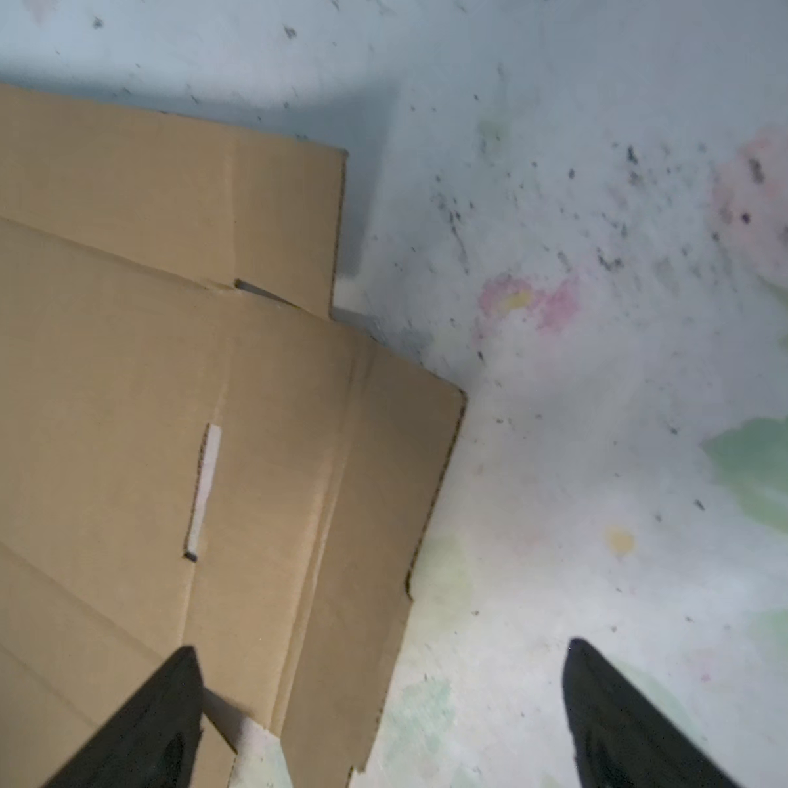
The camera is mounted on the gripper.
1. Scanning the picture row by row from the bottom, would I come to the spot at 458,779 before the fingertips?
Yes.
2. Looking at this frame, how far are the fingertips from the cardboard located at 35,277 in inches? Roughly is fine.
9 inches.
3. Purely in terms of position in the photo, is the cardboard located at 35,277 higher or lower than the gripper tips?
Higher.
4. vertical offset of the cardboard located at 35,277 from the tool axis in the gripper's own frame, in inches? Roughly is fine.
Up 2 inches.
